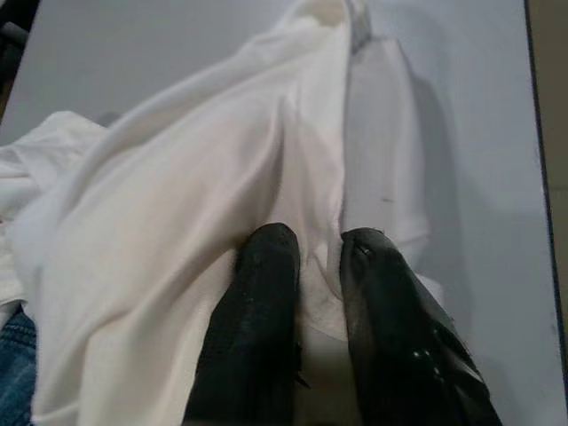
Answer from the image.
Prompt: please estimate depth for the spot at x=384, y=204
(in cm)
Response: 12.4 centimetres

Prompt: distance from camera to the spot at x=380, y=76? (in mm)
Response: 150 millimetres

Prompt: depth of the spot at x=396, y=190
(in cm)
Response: 12.6 centimetres

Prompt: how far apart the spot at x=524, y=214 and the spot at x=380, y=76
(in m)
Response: 0.078 metres

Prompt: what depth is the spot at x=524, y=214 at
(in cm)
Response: 11.8 centimetres

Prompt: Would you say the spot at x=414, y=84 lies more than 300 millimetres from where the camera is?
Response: No

